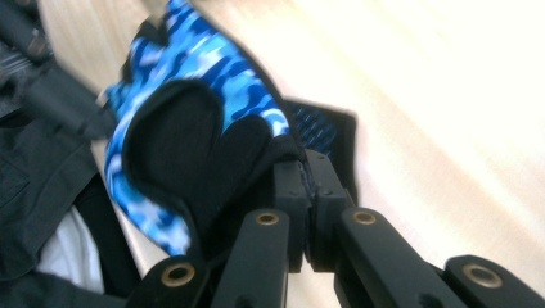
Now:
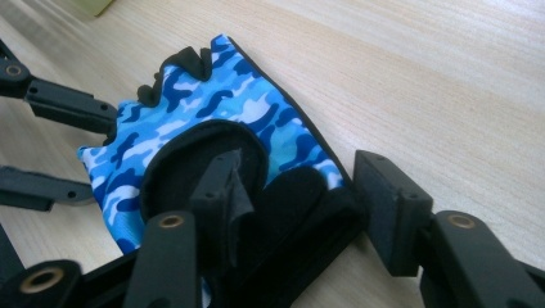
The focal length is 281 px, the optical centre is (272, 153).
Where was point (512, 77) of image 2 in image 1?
[481, 166]
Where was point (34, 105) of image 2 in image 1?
moved
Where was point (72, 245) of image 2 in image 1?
hidden
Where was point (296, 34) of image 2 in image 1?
[352, 81]
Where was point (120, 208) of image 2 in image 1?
moved
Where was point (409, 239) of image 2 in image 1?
on the gripper
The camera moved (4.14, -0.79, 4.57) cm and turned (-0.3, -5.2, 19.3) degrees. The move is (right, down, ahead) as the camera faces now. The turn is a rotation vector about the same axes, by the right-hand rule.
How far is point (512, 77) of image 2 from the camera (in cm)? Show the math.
Match in image 1: (481, 166)
Lens distortion: small
Without the rotation = (481, 166) rotated by (0.3, 5.2, -19.3) degrees = (515, 86)
Shift in y = 86 - 77 = 9 px, too small to triangulate
Depth by eye ~ 11.1 cm
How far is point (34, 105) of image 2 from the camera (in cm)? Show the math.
Match in image 1: it moved, so can't triangulate
Depth by eye ~ 12.7 cm
